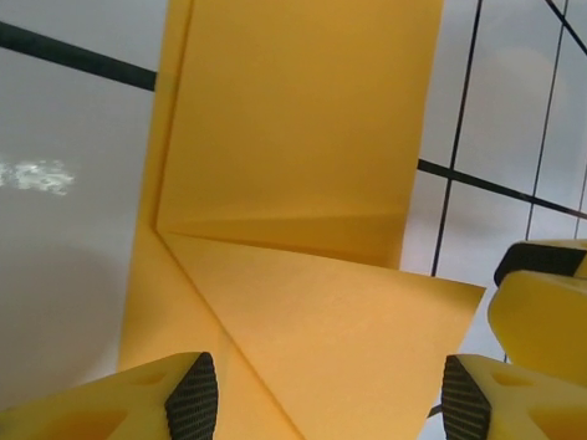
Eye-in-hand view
1. Estimate how far the paper at (x=301, y=144) sits to the left or right of the gripper tips.
left by 0.007 m
2. Operator here: in the gripper camera, should I jog up or down to aim at the paper at (x=301, y=144)?
up
3. Forward distance along the tool axis, fingertips to the paper at (x=301, y=144)?
0.053 m
